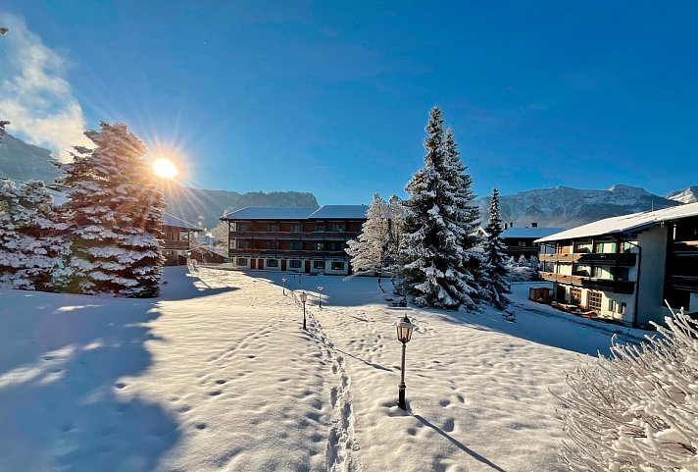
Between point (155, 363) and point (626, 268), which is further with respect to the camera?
point (626, 268)

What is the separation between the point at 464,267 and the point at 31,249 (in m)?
24.4

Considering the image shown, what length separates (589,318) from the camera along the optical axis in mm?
23266

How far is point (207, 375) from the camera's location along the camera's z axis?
20.0 ft

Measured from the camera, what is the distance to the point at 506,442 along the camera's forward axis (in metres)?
4.81

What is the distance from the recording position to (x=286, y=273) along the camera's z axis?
38.4 metres

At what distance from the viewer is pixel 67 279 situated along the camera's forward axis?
15289 millimetres

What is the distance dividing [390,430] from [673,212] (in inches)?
1058

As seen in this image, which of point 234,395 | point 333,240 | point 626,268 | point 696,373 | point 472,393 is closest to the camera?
point 696,373

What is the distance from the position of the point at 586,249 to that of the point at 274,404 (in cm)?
3187

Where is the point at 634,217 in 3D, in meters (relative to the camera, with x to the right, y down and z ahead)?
(23.83, -1.55, 23.41)

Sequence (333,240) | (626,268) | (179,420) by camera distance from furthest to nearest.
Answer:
(333,240) → (626,268) → (179,420)

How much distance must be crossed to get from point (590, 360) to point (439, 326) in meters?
5.18

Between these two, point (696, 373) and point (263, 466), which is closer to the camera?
point (696, 373)

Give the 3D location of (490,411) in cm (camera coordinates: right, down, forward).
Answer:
(289, 358, 572)

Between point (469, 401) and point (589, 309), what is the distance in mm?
26581

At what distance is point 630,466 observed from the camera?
7.15ft

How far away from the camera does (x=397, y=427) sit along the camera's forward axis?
511cm

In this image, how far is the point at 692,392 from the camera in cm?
190

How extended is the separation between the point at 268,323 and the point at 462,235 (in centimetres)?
1358

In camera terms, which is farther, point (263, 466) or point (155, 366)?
point (155, 366)

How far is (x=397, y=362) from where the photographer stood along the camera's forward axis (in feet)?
27.1

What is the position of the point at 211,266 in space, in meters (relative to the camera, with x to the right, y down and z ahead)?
(-22.00, 4.85, 44.84)
